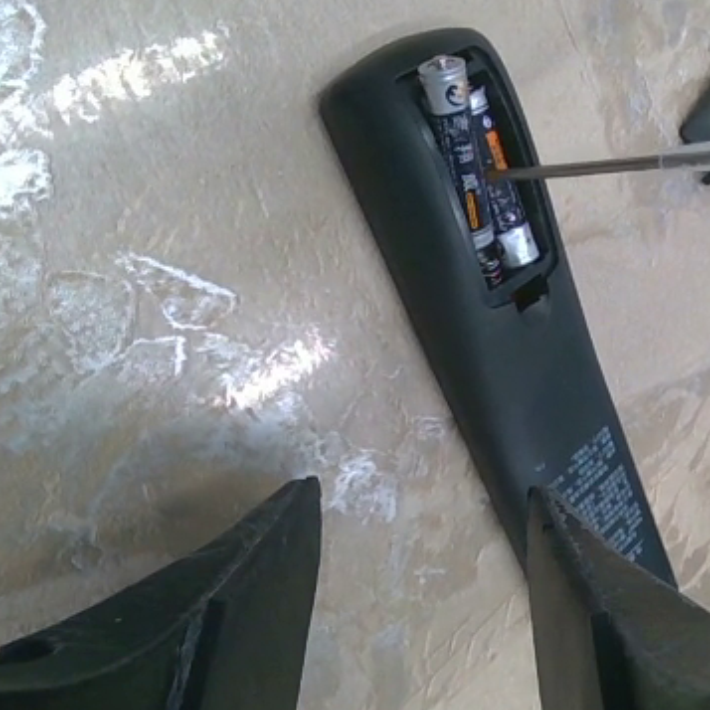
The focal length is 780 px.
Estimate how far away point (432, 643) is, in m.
0.207
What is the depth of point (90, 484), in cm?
15.1
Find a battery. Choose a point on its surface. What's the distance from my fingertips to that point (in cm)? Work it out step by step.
Where the fingertips would meet: pixel (421, 504), depth ~ 14.8 cm
Battery: pixel (444, 76), depth ~ 17.0 cm
Ahead = object depth - fingertip depth = 17.0 - 14.8 = 2.2 cm
Right of the fingertips ~ 0.4 cm
Down from the fingertips ~ -9.0 cm
Straight-line distance = sqrt(ahead**2 + right**2 + down**2) = sqrt(2.2**2 + 0.4**2 + (-9.0)**2) = 9.3 cm
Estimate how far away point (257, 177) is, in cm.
16.6
